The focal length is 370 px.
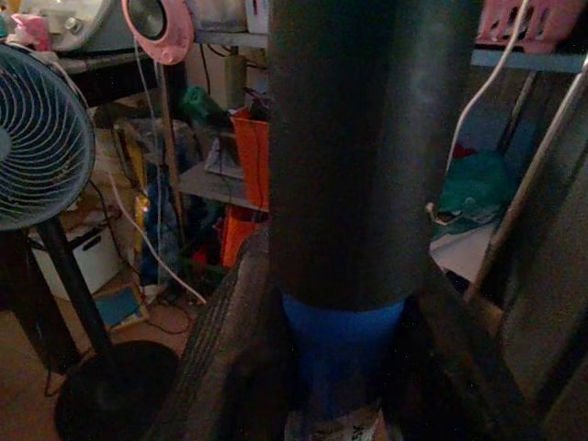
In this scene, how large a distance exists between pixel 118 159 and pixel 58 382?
597 mm

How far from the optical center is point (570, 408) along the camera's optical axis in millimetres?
561

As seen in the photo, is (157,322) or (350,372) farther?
(157,322)

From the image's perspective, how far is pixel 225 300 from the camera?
0.209 feet

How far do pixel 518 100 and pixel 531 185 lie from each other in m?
0.321

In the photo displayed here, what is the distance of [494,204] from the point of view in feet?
2.641

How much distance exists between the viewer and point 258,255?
0.231ft

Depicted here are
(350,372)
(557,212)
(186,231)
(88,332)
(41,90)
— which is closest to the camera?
(350,372)

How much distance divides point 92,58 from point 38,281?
547mm

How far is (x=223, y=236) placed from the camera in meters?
0.944

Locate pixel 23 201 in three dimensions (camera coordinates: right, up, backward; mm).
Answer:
(-375, 21, -514)

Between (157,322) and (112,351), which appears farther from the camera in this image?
(157,322)

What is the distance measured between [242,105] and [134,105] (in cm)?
30.3

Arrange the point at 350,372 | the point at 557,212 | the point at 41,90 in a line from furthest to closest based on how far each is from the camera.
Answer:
1. the point at 557,212
2. the point at 41,90
3. the point at 350,372

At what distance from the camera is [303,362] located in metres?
0.065

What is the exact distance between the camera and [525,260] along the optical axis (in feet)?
2.427

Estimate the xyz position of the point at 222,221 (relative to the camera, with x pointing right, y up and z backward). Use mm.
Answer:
(-198, -13, -1034)

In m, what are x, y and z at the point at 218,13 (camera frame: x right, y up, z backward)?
(-0.139, 0.373, -0.679)

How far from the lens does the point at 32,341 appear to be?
92.8 centimetres

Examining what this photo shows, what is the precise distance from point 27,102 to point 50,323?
2.131 feet

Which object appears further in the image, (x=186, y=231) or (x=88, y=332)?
(x=186, y=231)

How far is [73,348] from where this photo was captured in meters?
0.996

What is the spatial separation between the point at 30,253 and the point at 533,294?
1.048 meters
